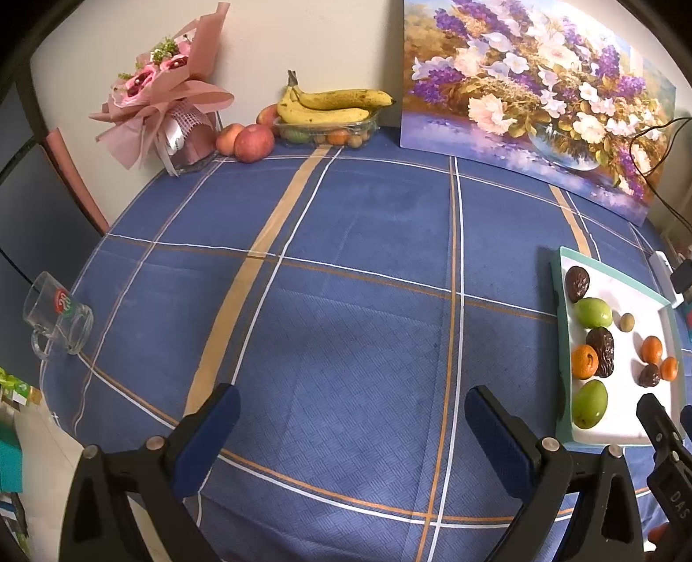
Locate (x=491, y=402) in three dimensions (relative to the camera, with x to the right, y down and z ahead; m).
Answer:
(0.054, 0.044, 0.082)

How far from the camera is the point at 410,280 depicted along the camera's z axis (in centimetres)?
26.9

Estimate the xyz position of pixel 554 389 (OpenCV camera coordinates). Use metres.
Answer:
(0.204, 0.100, 0.188)

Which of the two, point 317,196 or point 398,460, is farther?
point 317,196

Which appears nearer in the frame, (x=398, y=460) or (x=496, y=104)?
(x=398, y=460)

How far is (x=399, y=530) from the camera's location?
136 mm

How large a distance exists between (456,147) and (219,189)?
0.41m

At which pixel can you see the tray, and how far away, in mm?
(561, 349), 202 mm

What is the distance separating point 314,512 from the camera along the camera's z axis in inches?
5.93

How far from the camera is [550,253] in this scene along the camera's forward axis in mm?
280

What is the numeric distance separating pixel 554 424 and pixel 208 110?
586 mm

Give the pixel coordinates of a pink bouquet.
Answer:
(165, 106)

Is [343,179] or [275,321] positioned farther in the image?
[343,179]

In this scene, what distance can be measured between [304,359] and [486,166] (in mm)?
427

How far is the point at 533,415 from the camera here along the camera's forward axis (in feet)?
0.58

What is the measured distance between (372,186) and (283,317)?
0.729ft

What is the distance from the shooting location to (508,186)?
36.2cm

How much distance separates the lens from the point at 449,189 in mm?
352

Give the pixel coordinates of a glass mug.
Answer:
(59,322)

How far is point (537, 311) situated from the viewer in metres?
0.24
